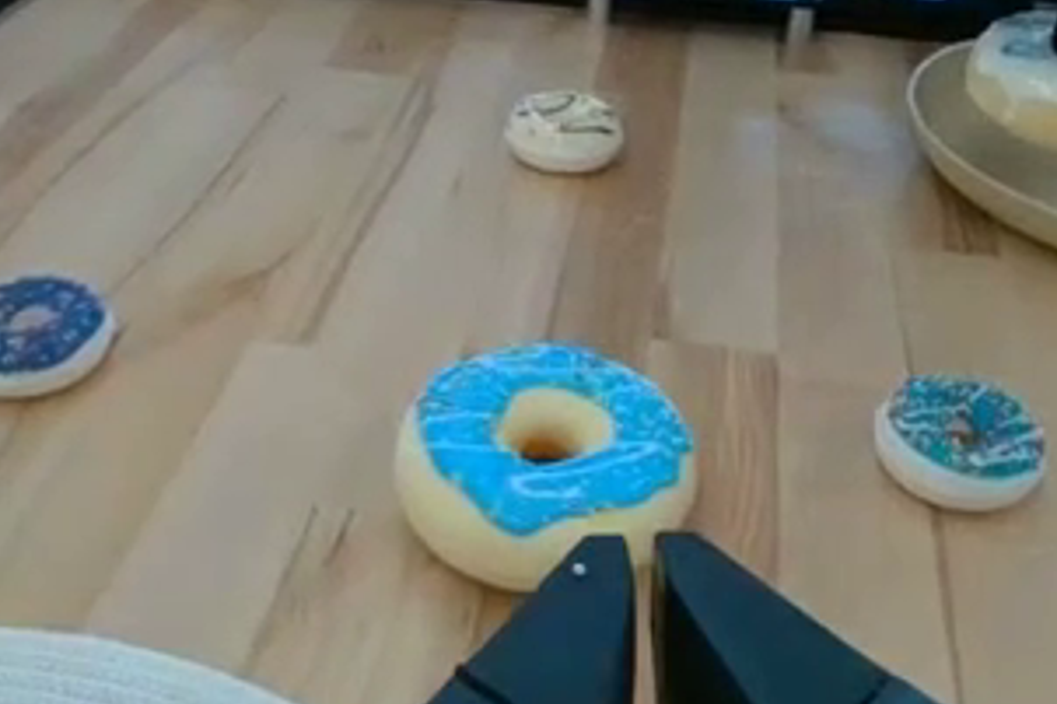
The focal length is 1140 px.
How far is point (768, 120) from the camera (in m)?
0.53
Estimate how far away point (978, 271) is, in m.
0.43
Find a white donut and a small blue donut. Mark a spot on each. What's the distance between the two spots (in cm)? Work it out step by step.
White donut: at (953, 429), depth ≈ 33.6 cm
Small blue donut: at (526, 492), depth ≈ 29.1 cm
Difference in the image plane ≈ 12.7 cm
Depth difference = 33.6 − 29.1 = 4.5 cm
Distance = √(difference in the image plane² + depth difference²) = √(12.7² + 4.5²) = 13.5 cm
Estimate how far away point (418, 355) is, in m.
0.38
